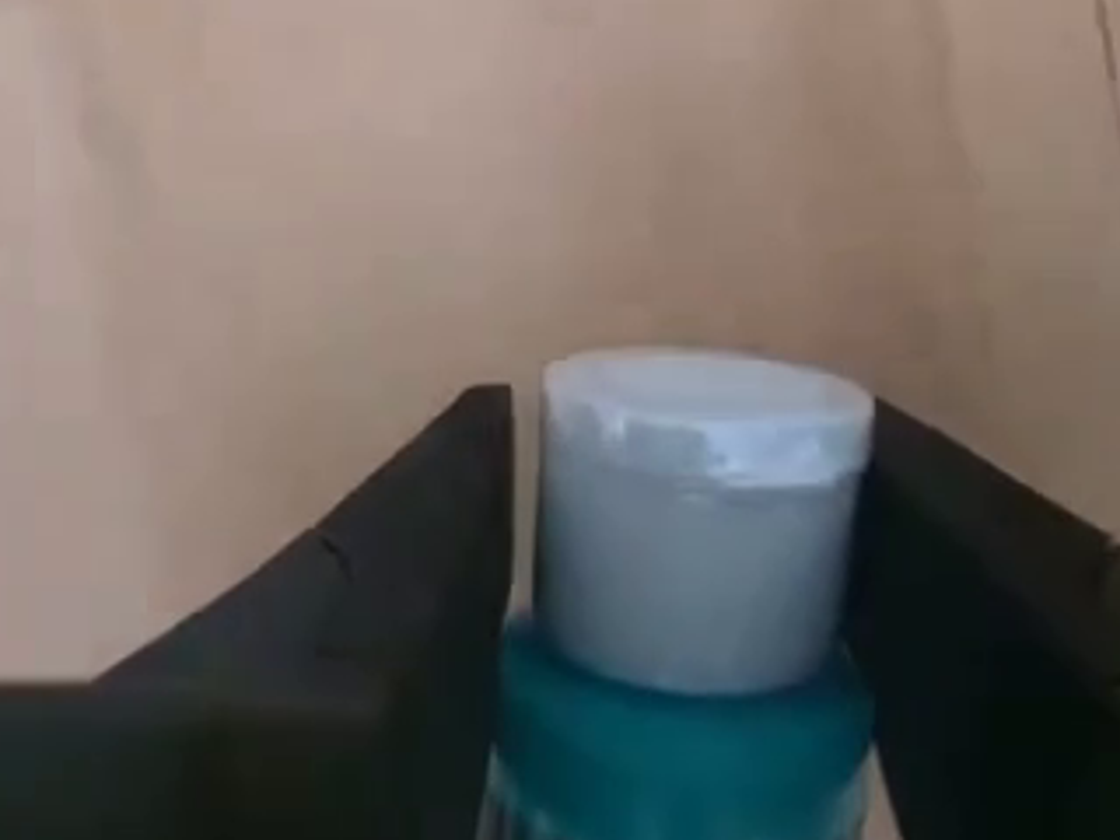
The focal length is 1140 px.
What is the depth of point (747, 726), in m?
0.085
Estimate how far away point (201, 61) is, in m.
0.123
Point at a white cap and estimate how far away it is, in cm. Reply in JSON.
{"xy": [740, 421], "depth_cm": 8.5}
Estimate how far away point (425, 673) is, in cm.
6.6
